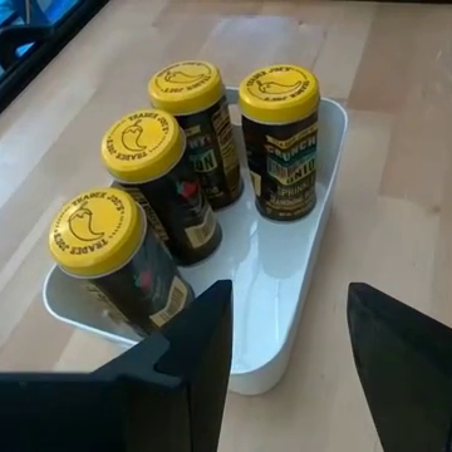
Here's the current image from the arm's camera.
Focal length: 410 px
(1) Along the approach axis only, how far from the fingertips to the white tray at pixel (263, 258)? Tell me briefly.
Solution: 18.1 cm in the pointing direction.
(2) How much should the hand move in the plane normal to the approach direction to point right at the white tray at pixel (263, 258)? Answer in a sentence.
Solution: Go 0.4 cm right and 6.7 cm down.
